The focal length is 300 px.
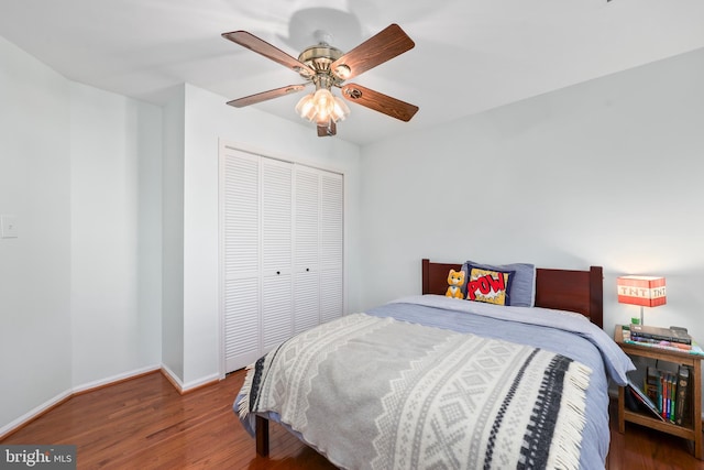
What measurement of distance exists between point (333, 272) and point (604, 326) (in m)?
2.54

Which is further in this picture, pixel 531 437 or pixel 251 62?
pixel 251 62

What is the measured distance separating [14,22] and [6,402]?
2.24 meters

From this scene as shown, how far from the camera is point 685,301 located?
1992 mm

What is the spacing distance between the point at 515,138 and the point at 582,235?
3.29 feet

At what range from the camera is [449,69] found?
85.0 inches

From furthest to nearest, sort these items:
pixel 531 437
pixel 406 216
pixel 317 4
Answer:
pixel 406 216 > pixel 317 4 > pixel 531 437

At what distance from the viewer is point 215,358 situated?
2555mm

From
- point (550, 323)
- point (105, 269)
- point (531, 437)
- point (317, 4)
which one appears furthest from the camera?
point (105, 269)

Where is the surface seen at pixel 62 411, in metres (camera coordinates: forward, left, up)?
(2.12, 2.04, -1.24)

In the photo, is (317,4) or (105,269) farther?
(105,269)

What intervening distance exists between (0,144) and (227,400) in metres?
2.21

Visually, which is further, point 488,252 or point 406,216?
point 406,216

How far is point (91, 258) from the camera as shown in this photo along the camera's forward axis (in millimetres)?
2434

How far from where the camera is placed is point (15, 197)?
193cm

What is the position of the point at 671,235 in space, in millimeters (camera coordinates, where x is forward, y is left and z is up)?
(2043, -2174, 0)

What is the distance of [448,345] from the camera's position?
1510mm

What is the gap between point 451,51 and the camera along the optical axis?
1.94 meters

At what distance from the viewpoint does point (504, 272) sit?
248cm

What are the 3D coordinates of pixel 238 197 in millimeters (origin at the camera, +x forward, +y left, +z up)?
(2711, 1028, 338)

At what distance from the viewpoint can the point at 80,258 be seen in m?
2.38

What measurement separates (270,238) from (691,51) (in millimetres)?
3442

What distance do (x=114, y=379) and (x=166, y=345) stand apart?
44 centimetres
